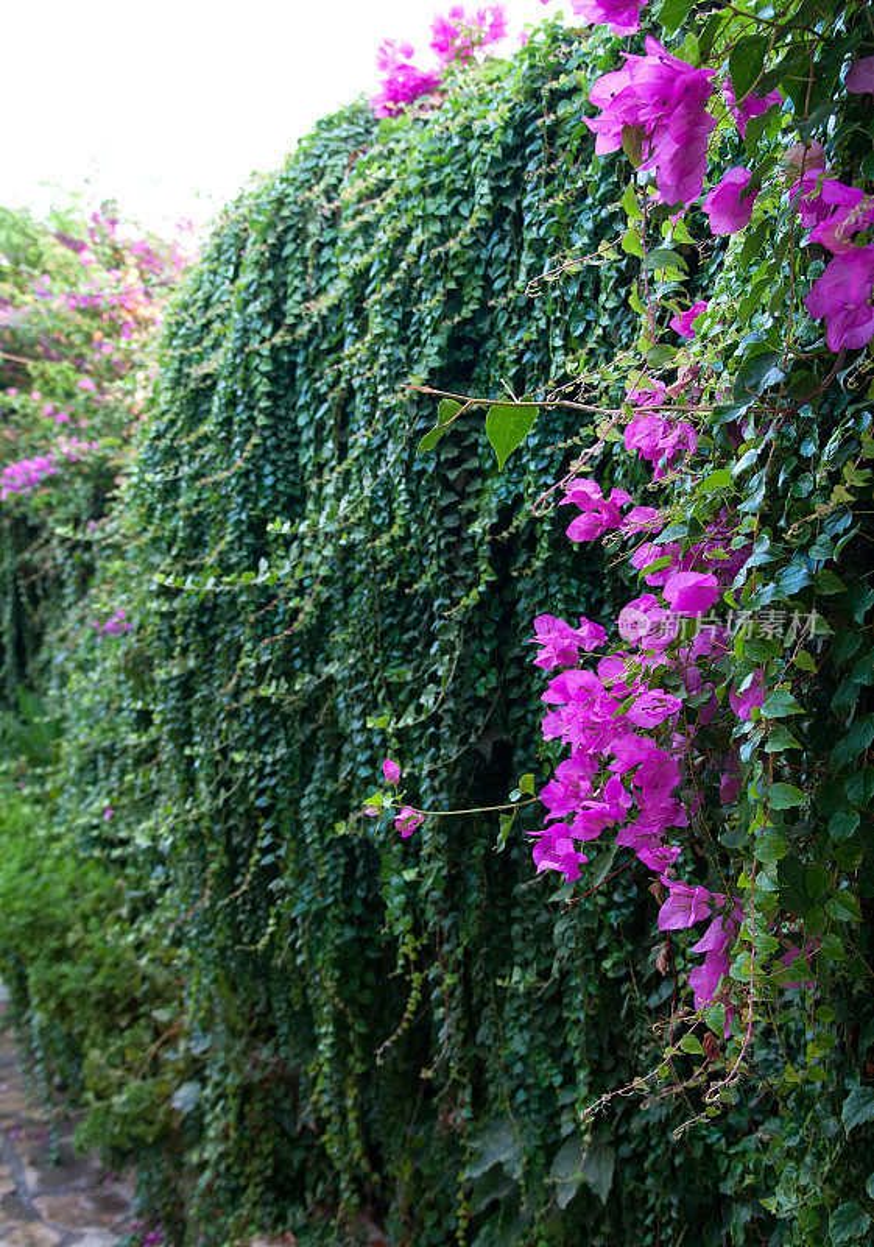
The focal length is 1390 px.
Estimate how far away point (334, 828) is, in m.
3.809
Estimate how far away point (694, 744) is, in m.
2.303
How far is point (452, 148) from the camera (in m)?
3.410
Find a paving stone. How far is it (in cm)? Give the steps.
Pixel: (83, 1210)
Endpoints: (35, 1205), (126, 1210)
Span in pixels = sqrt((126 - 35)^2 + (1210 - 1205)^2) = 91 px
True span: about 32.0 cm
Distance from the camera = focal length * true span / span in pixels = 1390 * 32.0 / 91 = 488.8 cm
